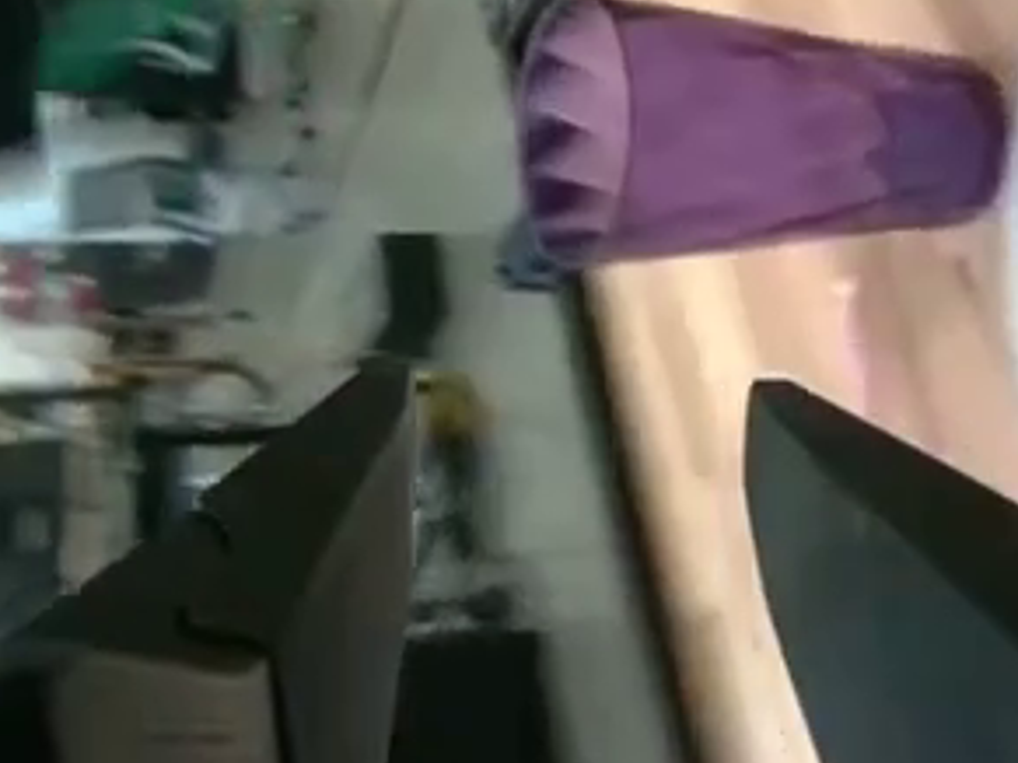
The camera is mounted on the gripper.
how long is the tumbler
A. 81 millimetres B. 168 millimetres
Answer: B
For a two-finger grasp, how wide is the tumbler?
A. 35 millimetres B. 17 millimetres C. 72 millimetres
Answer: C
